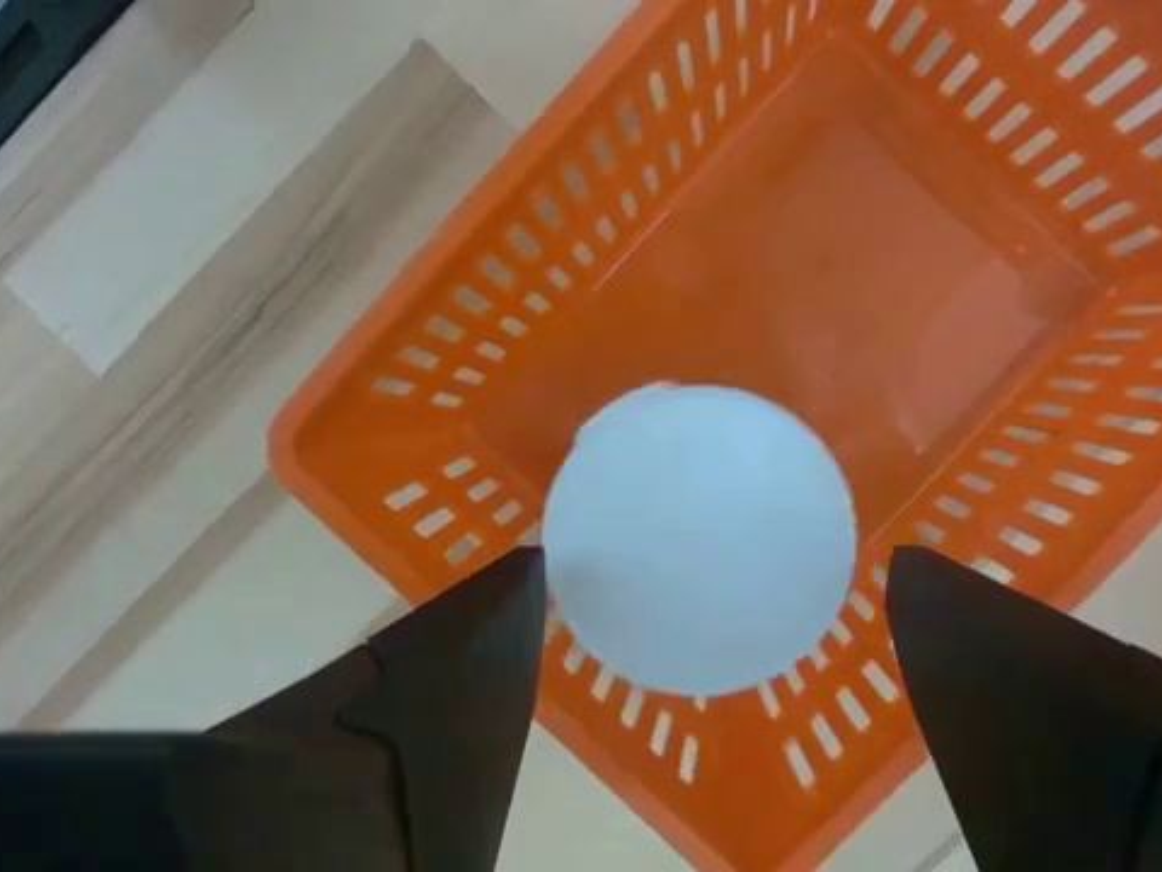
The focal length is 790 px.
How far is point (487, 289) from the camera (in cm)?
14.0
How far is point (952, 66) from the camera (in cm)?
15.8
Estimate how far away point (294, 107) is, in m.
0.179
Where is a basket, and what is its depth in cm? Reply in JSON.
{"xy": [998, 226], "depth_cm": 17.3}
